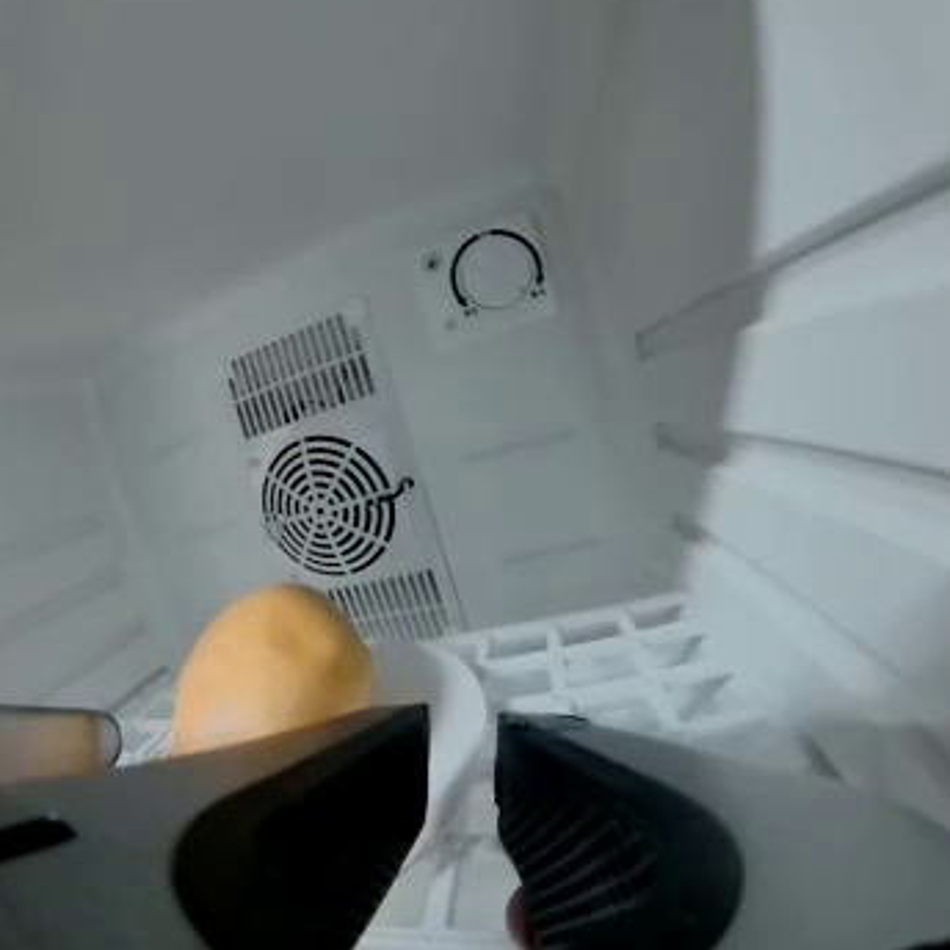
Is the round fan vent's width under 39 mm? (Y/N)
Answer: N
